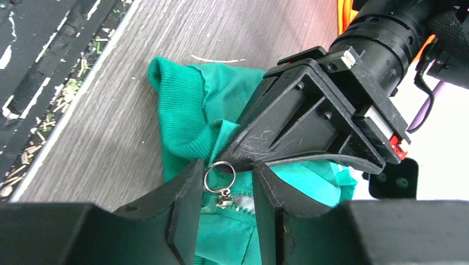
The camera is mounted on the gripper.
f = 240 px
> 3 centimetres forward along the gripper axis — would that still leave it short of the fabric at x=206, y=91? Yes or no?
yes
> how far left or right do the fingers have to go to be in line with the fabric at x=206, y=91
Estimate: 1.8 centimetres to the left.
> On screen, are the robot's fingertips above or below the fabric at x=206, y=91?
In the image, the robot's fingertips are below the fabric at x=206, y=91.
